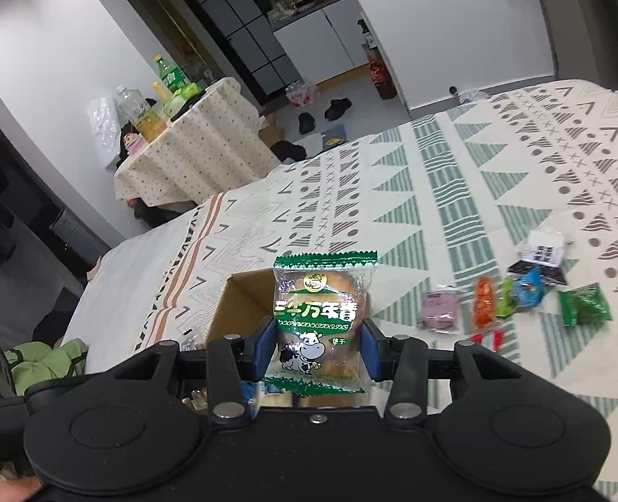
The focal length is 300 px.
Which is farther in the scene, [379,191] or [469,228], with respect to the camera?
[379,191]

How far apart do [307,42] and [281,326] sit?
275.4 cm

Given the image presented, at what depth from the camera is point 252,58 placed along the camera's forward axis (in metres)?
2.768

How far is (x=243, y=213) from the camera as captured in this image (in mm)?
707

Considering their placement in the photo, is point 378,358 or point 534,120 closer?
point 378,358

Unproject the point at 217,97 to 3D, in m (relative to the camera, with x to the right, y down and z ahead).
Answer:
(-0.303, -0.502, 0.864)

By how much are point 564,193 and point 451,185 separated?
0.588ft

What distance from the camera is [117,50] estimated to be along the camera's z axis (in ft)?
3.954

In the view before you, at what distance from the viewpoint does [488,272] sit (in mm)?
298

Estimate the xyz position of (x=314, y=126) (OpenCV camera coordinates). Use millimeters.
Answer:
(33, -882, 2003)

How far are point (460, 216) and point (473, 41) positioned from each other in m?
1.320

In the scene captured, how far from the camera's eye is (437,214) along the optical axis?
39.8 centimetres

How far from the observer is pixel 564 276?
218 millimetres

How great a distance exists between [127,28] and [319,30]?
1.587m

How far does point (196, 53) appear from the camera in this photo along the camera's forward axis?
2601 mm

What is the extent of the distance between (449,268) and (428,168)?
0.214 meters

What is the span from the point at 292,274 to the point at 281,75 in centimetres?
339.4

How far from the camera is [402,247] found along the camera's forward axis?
1.286ft

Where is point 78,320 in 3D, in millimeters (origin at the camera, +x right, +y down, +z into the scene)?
(-965, 288, 955)

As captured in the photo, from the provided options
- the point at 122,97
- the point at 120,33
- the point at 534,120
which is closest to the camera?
the point at 534,120

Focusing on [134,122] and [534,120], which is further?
[134,122]

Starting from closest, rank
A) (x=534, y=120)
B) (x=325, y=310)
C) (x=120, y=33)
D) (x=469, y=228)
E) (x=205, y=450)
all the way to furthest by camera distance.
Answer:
1. (x=205, y=450)
2. (x=325, y=310)
3. (x=469, y=228)
4. (x=534, y=120)
5. (x=120, y=33)

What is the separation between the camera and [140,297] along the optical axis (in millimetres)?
720
